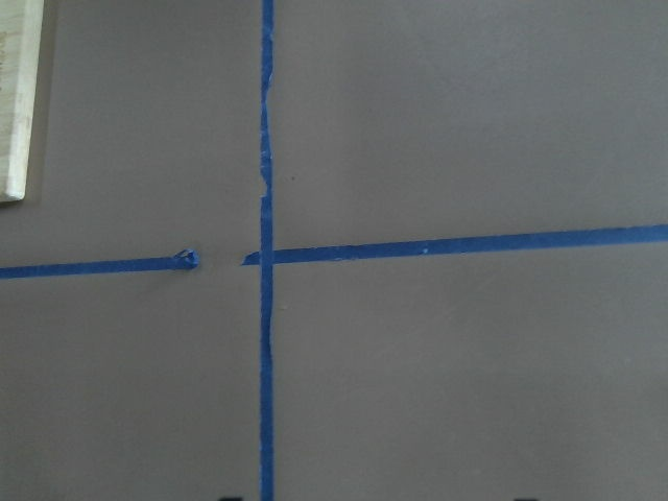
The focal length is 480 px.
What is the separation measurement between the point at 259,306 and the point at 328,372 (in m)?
0.068

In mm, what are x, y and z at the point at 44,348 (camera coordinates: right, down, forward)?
(-237, 81, 392)

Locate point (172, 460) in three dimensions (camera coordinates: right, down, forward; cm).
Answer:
(-11.7, 15.3, 34.8)

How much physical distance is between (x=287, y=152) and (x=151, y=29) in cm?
17.4

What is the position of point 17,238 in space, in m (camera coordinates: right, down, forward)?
(-0.274, -0.009, 0.415)

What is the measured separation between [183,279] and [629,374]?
0.303m

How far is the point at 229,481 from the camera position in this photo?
0.334m

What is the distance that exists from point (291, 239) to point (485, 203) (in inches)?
5.32

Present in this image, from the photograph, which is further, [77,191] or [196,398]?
[77,191]

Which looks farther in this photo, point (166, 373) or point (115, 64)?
point (115, 64)

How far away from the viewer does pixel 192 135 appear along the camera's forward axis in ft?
1.251

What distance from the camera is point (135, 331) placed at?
37.1 centimetres

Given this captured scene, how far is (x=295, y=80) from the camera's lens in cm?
36.3

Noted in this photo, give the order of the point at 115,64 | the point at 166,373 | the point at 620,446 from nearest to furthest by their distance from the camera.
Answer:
the point at 620,446, the point at 166,373, the point at 115,64

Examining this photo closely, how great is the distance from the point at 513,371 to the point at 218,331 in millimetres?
202

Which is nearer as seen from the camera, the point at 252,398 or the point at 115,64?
the point at 252,398

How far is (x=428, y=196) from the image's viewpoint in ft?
1.062

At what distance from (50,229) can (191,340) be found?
6.55 inches

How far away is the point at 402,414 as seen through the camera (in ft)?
1.014

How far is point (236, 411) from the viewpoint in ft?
1.115

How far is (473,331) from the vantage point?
11.98 inches

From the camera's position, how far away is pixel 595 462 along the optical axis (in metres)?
0.276

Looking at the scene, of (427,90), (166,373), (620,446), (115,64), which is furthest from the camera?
(115,64)
